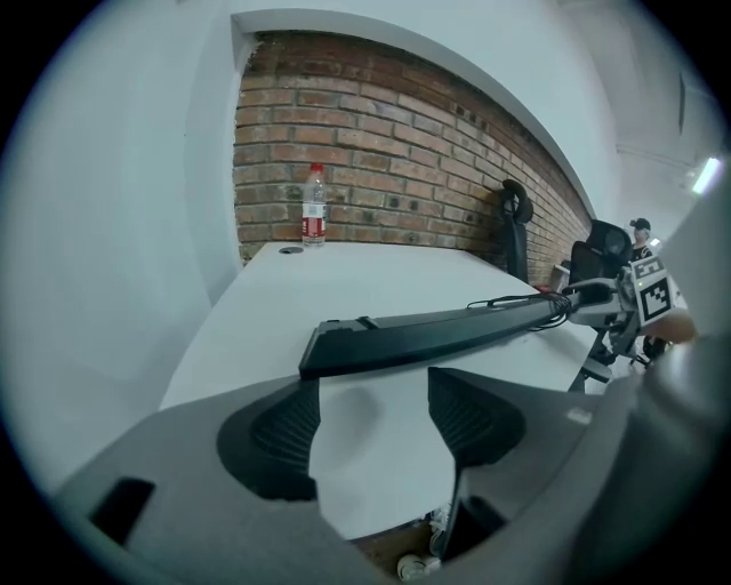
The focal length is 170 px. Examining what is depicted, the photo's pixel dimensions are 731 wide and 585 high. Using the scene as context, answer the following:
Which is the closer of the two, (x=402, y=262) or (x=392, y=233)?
(x=402, y=262)

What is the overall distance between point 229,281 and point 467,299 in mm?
625

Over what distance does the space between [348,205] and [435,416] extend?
21.88 inches

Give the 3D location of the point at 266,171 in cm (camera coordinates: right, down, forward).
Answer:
(-29.3, -33.8, 39.2)

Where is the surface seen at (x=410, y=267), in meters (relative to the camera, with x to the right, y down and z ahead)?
(0.103, -0.057, 0.424)

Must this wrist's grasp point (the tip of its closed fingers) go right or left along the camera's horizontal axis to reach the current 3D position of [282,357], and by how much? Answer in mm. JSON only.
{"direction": "left", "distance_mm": 96}

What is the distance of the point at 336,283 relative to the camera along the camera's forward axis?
1.009 feet

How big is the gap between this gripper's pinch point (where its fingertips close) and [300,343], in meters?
0.108

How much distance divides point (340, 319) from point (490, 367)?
7.81 inches

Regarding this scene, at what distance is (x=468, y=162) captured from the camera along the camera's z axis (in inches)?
20.88

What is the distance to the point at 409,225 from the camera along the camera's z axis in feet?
1.966

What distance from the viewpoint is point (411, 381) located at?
15.4cm

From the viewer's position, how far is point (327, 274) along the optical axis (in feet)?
1.095

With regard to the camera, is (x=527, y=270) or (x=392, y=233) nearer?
(x=392, y=233)

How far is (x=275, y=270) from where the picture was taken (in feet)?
1.070

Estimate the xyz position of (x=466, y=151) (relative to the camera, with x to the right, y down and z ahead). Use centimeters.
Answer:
(37.1, -53.5, 50.4)

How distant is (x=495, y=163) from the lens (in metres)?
0.555

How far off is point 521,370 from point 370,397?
196mm

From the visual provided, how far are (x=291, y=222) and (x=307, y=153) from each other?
20.8 centimetres

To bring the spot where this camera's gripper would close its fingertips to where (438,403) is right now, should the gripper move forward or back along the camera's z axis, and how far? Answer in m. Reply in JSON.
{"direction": "back", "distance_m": 0.033}

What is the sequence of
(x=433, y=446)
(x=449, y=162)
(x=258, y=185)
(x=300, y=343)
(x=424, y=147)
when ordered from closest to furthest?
(x=433, y=446), (x=300, y=343), (x=258, y=185), (x=424, y=147), (x=449, y=162)

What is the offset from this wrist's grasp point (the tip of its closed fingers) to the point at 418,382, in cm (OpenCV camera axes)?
(4.0, 3.6, 4.4)

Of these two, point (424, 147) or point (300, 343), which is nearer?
point (300, 343)

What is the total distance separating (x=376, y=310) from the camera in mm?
252

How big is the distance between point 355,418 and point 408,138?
691 millimetres

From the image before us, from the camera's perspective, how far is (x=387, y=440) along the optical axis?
0.105 m

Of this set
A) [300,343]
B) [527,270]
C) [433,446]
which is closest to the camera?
[433,446]
